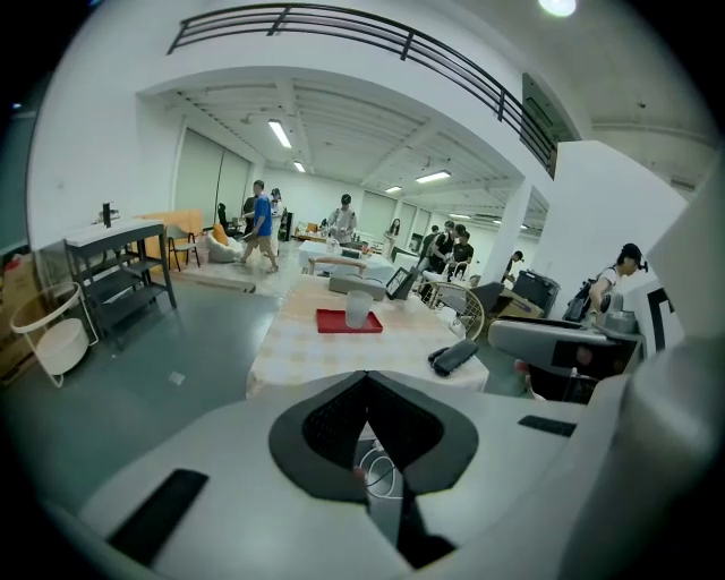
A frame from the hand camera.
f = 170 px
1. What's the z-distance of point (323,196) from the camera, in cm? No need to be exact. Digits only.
501
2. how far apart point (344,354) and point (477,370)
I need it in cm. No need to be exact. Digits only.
39
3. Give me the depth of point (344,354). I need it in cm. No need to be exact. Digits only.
40
